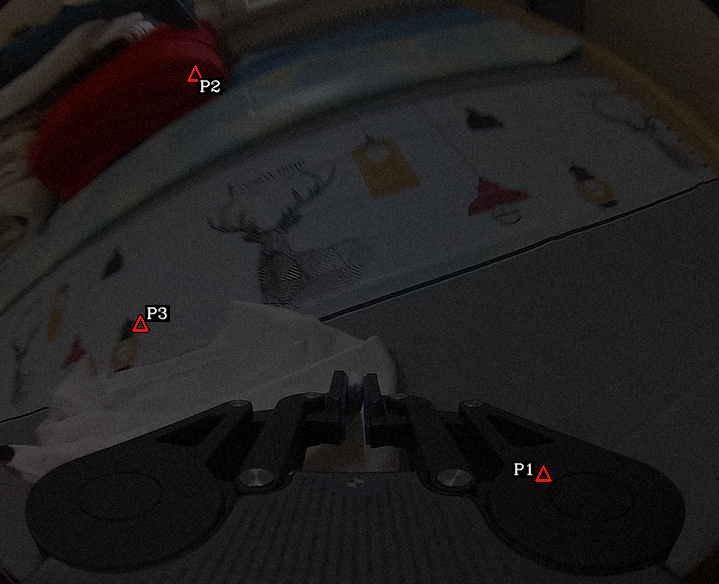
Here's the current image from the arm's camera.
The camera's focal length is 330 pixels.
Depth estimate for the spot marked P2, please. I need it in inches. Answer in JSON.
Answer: {"estimate_in": 22.2}
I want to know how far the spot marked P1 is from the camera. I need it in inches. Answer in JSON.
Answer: {"estimate_in": 2.1}
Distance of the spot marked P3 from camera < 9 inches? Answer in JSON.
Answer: {"estimate": false}
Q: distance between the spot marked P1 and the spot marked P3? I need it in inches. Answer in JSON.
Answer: {"estimate_in": 18.0}
